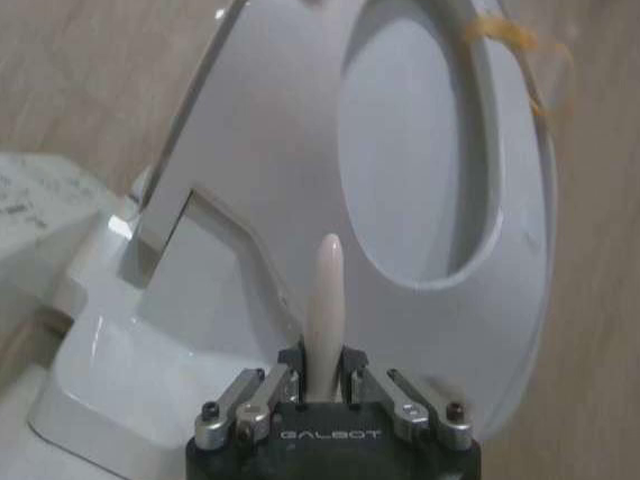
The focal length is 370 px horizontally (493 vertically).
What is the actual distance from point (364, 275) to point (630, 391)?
1.646 feet

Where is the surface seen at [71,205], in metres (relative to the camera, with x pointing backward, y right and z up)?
(-0.252, -0.176, 0.018)

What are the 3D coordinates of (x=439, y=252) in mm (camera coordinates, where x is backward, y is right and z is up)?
(-403, 130, -10)

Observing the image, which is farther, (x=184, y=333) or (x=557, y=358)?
(x=557, y=358)

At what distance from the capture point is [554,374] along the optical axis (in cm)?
64.2

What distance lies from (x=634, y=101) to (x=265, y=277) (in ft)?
2.743

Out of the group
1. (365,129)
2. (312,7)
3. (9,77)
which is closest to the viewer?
(312,7)

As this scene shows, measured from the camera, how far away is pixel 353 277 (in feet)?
1.025

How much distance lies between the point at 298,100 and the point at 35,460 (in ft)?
0.794

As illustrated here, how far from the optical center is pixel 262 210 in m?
0.288

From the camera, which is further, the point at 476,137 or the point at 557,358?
the point at 557,358

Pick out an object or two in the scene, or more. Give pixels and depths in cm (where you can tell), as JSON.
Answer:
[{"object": "toilet lid", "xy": [281, 142], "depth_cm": 28.8}, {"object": "seat ring", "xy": [505, 287]}, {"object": "toilet brush", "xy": [327, 304], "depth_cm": 18.5}]

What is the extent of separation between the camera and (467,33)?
1.492ft

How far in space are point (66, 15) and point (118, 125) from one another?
13.2cm

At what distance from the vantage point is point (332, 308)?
0.608 ft

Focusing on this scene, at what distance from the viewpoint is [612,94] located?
2.603 ft

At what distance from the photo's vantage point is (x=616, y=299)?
615mm

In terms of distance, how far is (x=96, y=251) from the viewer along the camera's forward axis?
0.881 ft
